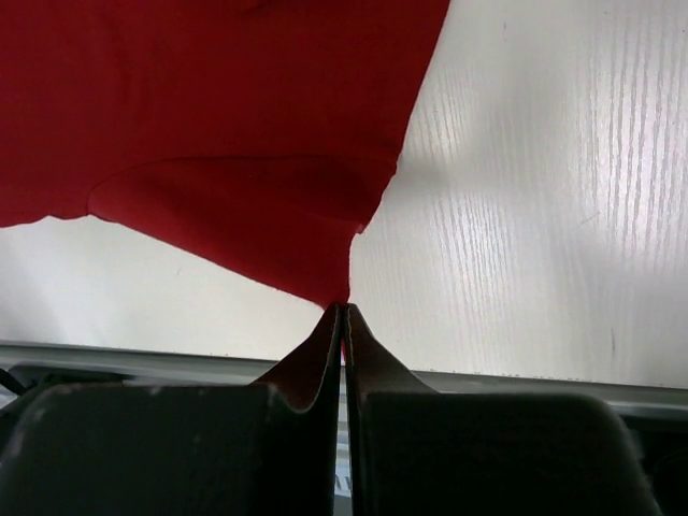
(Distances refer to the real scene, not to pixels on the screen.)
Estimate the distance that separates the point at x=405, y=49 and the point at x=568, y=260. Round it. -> Best guess: 16 cm.
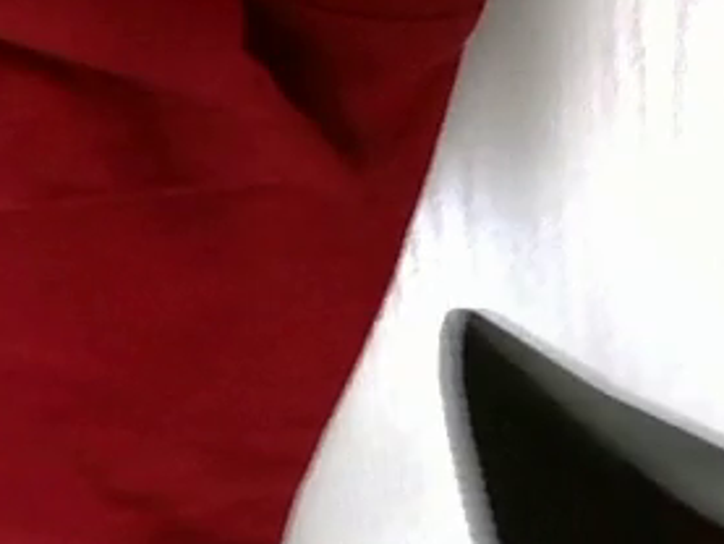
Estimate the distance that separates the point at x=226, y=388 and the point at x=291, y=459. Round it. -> Best guess: 2 cm.
